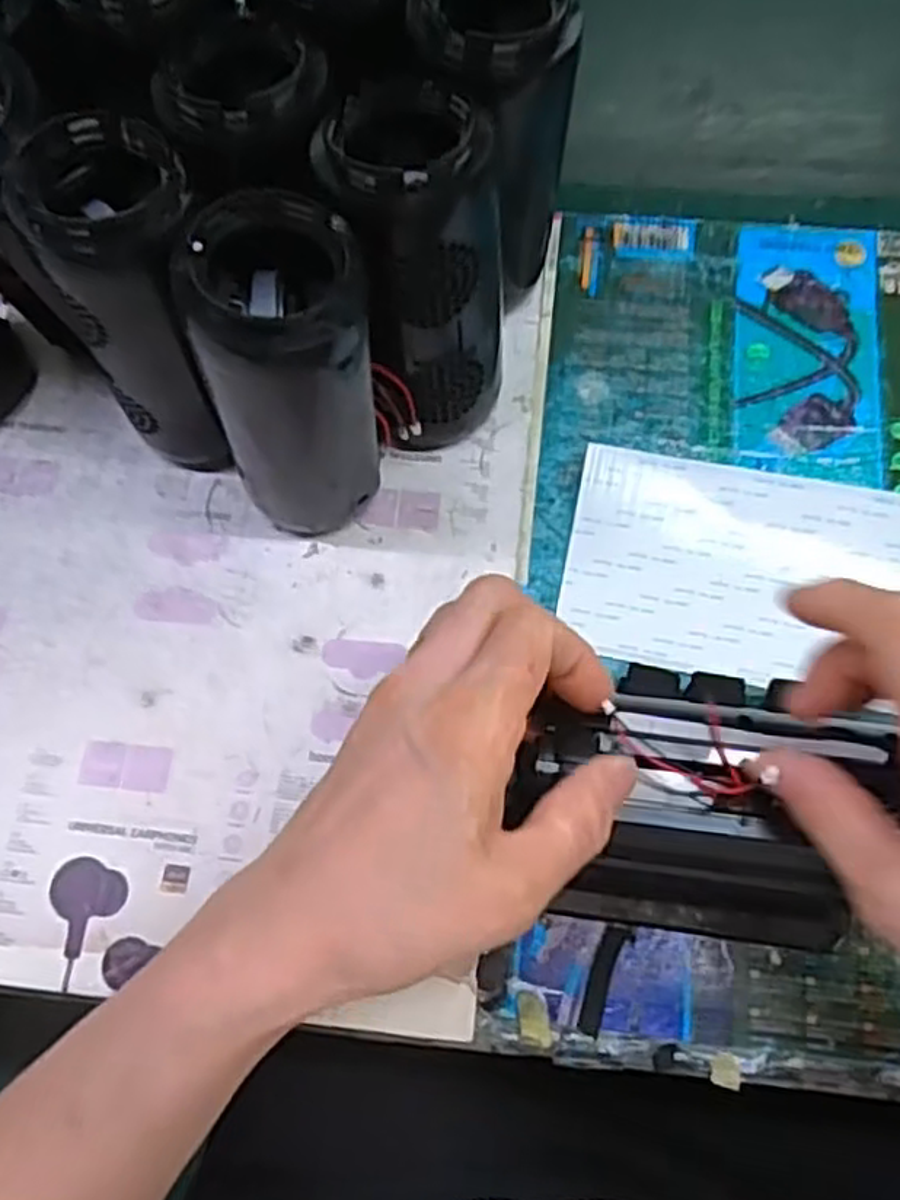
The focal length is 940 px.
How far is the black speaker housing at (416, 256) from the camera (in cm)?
37.7
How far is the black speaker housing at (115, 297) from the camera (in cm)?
37.6
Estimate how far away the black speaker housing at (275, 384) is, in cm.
36.4
